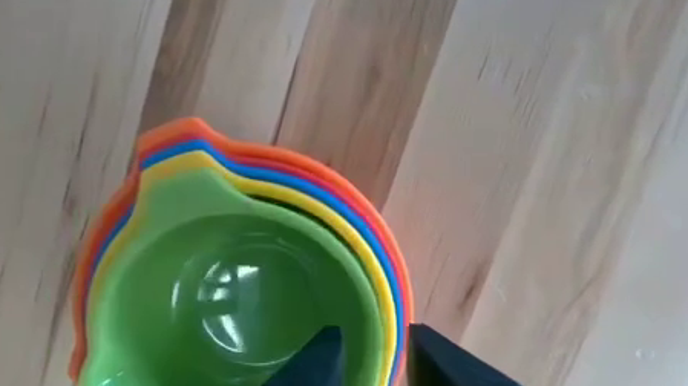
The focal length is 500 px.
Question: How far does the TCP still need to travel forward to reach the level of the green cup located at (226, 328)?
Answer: 21 mm

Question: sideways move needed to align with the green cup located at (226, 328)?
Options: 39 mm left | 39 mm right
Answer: 39 mm left

